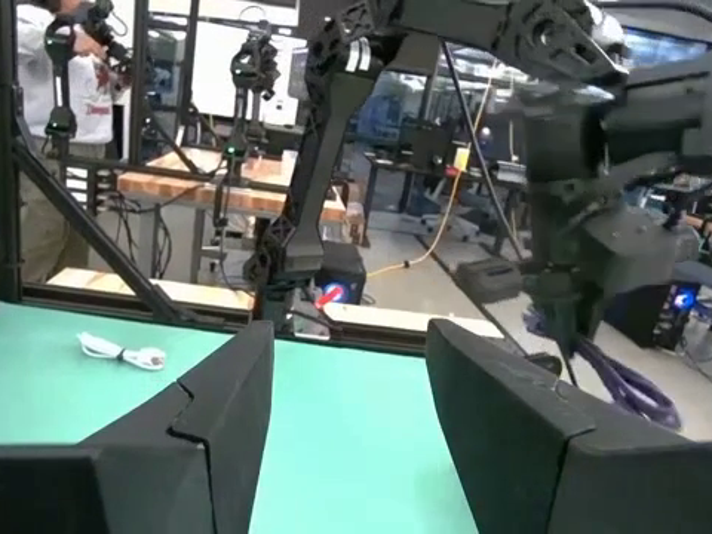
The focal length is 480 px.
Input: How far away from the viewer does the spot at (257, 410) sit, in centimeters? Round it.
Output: 9 cm
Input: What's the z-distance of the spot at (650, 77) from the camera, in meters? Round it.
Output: 0.33 m
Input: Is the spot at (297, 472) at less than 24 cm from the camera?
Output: no
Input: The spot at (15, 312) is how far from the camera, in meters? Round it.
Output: 0.59 m
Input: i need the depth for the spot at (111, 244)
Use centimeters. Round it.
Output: 60 cm
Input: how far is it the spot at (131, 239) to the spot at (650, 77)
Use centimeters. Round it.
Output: 169 cm
